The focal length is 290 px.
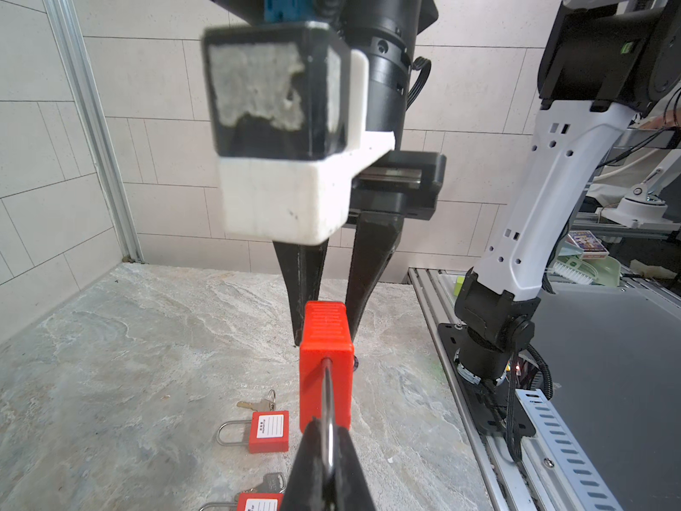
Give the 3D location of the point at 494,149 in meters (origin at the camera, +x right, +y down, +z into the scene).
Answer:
(0.321, -0.206, 0.639)

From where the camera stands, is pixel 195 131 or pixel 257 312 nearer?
pixel 257 312

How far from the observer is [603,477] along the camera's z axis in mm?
335

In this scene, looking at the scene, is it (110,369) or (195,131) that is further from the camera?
(195,131)

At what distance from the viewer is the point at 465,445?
357 mm

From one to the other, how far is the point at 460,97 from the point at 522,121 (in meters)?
0.137

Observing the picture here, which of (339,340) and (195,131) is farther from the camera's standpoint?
(195,131)

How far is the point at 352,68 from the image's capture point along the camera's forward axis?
78mm

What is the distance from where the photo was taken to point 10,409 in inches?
13.10

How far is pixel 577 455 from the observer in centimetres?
35.4

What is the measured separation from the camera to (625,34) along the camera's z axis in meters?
0.263

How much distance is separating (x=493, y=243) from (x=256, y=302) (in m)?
0.431

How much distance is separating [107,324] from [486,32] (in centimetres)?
85.0

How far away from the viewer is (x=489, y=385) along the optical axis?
0.417 metres

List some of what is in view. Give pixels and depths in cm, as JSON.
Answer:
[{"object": "slick shackle", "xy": [329, 397], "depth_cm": 9.2}]

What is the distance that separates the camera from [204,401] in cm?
37.2

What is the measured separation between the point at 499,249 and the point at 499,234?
0.70 inches

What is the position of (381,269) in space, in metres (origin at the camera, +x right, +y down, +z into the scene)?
(0.020, 0.007, 0.148)
